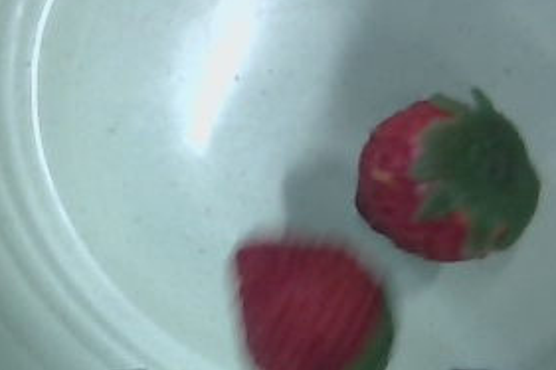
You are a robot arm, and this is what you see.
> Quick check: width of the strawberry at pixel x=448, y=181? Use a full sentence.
A grasp on the strawberry at pixel x=448, y=181 requires a jaw opening of about 3.3 cm.
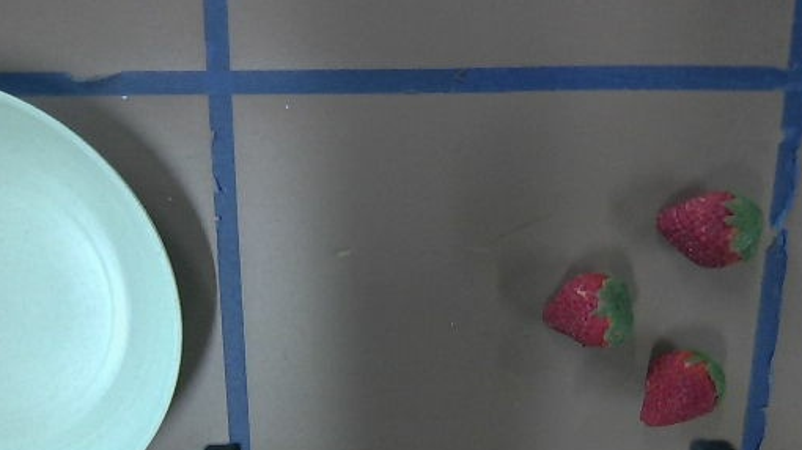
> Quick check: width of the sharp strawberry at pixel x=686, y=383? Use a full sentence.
A grasp on the sharp strawberry at pixel x=686, y=383 requires a jaw opening of about 3.1 cm.
